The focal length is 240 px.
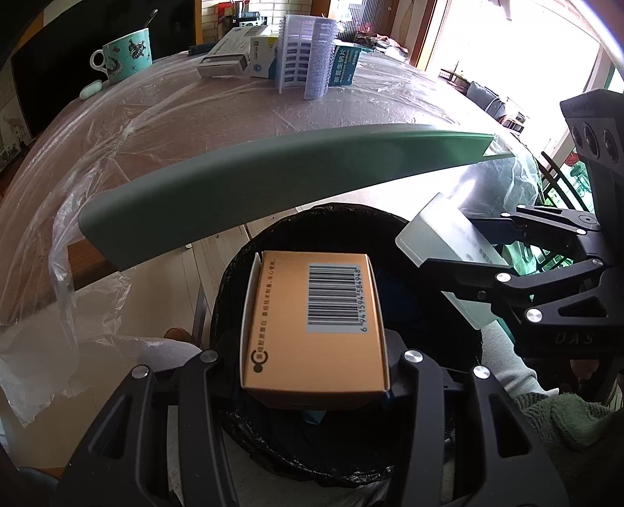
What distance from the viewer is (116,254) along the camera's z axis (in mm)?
77

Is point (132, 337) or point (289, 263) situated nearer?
point (289, 263)

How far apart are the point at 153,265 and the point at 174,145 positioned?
0.904 meters

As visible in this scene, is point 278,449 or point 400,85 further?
point 400,85

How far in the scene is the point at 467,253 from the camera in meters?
0.112

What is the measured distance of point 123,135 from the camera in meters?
0.116

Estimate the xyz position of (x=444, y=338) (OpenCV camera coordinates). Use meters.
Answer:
(0.139, 0.087, 0.209)

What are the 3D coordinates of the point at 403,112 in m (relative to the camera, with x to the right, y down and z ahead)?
(0.082, -0.125, 0.171)

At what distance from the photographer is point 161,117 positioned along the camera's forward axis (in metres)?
0.130

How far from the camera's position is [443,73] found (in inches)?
74.62

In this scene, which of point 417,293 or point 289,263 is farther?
point 417,293

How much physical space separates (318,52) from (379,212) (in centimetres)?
15.5

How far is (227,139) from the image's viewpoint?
0.118 m

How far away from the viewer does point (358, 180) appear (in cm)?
12.1

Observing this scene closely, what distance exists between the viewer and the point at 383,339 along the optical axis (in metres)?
0.073

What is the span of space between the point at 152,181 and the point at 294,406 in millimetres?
101

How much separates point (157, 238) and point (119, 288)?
0.434 meters

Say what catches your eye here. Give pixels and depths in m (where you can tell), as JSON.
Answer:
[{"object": "orange carton", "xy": [316, 327], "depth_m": 0.075}, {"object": "tray", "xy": [440, 238], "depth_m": 0.111}, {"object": "black-lined bin", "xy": [344, 460]}]
